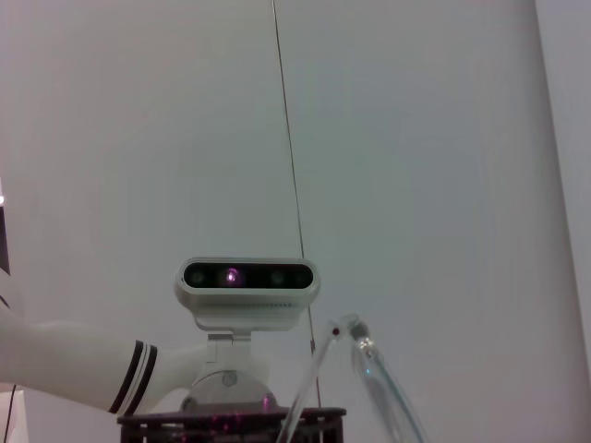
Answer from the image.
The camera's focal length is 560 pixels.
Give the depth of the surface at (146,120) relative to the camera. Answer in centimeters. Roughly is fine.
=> 76 cm
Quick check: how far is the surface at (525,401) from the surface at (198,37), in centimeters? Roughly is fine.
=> 68 cm
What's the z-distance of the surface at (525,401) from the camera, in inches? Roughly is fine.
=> 31 in
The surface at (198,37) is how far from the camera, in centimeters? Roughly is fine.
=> 77 cm
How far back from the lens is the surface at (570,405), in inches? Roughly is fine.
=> 31 in
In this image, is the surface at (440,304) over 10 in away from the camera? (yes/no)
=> yes
